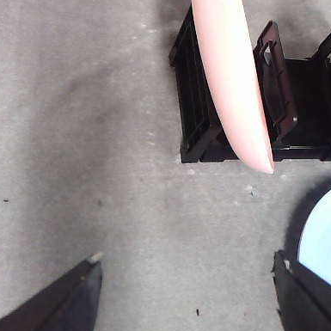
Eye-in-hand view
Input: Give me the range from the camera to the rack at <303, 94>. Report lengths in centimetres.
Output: 41.4 cm
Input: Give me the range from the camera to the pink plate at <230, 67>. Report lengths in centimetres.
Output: 24.0 cm
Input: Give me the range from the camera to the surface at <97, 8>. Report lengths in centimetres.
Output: 40.7 cm
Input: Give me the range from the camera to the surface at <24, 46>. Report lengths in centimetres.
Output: 37.2 cm
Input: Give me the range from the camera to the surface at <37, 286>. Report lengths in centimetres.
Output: 30.4 cm
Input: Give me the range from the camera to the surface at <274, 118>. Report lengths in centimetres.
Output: 36.9 cm
